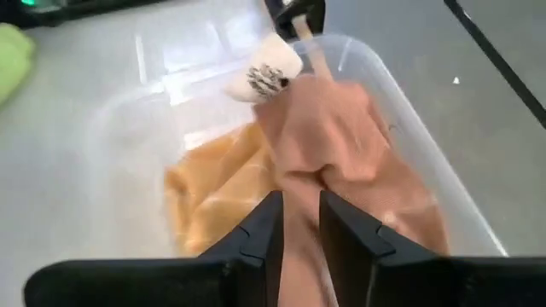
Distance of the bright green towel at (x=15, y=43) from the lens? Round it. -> 33 cm.
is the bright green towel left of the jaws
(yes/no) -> Yes.
